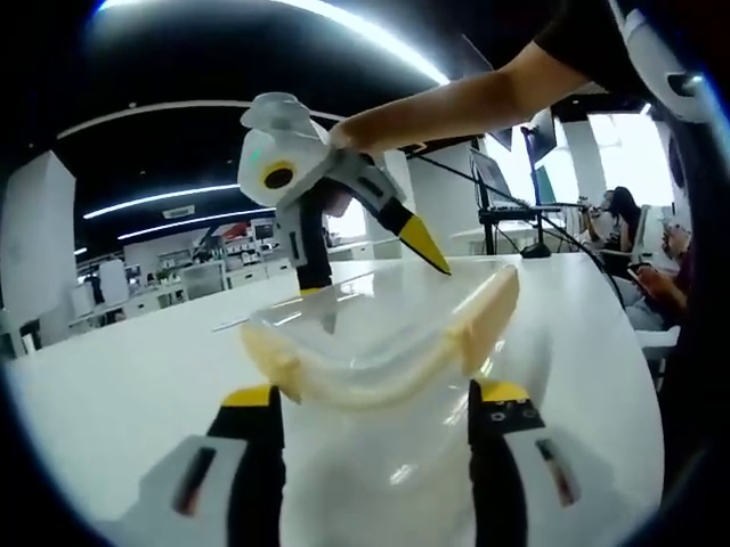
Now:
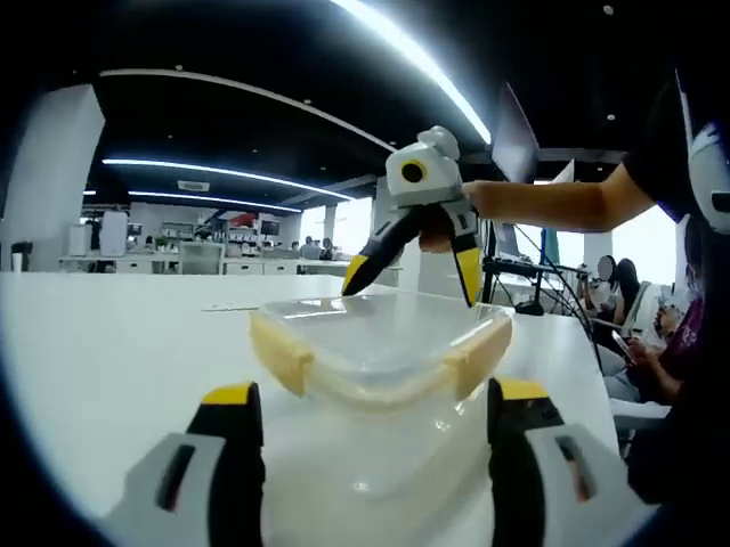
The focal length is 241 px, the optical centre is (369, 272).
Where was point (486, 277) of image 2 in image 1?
[485, 229]
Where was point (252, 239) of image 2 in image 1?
[250, 247]
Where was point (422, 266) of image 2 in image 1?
hidden
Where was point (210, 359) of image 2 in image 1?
[222, 380]
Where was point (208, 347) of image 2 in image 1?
[218, 367]
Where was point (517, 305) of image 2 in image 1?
[522, 251]
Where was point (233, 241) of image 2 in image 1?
[231, 253]
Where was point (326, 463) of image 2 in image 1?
[343, 464]
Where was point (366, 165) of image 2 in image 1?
hidden
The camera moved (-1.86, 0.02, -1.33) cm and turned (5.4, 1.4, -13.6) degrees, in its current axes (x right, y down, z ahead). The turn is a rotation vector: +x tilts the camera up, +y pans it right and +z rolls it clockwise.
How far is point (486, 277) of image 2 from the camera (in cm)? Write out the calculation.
Match in image 1: (485, 229)
Lens distortion: too large to triangulate
Depth by eye ≈ 95.3 cm
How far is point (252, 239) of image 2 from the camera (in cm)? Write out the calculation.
Match in image 1: (250, 247)
Lens distortion: too large to triangulate
Depth by eye ≈ 500.2 cm
